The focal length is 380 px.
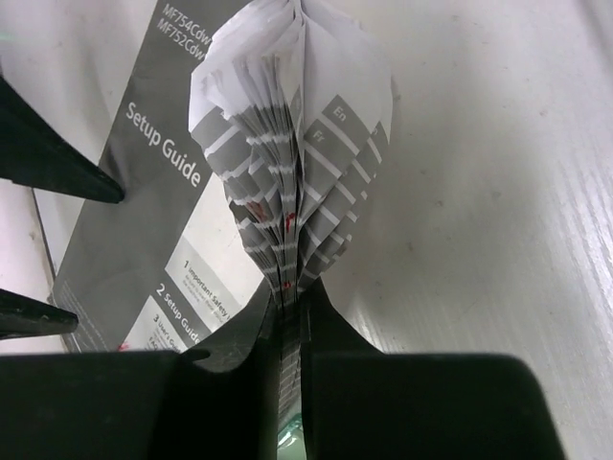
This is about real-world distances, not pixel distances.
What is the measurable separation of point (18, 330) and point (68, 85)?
0.541 feet

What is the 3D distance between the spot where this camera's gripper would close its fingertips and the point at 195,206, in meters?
0.076

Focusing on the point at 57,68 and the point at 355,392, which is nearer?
the point at 355,392

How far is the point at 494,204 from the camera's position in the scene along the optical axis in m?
0.131

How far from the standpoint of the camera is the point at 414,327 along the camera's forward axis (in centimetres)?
14.9

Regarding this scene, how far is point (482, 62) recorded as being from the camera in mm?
128

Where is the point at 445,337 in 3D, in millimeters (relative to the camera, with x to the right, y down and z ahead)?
(52, 40, 143)

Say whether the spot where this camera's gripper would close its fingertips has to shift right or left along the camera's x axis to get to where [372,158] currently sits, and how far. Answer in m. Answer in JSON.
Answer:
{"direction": "right", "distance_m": 0.023}

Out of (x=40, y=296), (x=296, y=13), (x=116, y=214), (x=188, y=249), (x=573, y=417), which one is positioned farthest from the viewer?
(x=40, y=296)

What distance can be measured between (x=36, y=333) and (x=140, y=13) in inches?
6.81

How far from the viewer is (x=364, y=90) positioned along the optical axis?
0.350ft

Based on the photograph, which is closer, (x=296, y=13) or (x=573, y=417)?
(x=296, y=13)

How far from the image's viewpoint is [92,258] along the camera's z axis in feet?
0.816

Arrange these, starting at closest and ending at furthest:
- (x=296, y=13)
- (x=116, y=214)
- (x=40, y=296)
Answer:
1. (x=296, y=13)
2. (x=116, y=214)
3. (x=40, y=296)

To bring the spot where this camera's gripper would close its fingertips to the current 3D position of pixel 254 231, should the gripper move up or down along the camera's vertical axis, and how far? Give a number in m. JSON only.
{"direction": "up", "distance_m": 0.020}

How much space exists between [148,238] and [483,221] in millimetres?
176

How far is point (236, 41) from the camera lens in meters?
0.099

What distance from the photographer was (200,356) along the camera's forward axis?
68 mm

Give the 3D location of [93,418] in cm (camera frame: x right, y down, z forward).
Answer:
(-1.7, 1.5, 3.0)

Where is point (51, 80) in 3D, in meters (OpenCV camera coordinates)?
(-0.176, -0.104, 0.255)

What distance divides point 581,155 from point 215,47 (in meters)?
0.114

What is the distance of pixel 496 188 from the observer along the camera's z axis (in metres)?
0.130

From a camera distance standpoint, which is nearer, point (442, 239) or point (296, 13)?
point (296, 13)

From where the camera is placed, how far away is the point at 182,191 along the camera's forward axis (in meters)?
0.201

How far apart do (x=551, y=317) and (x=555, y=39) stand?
90 mm

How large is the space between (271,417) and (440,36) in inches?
5.27

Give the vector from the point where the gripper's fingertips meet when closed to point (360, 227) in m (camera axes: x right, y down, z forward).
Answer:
(0.027, -0.021, 0.007)
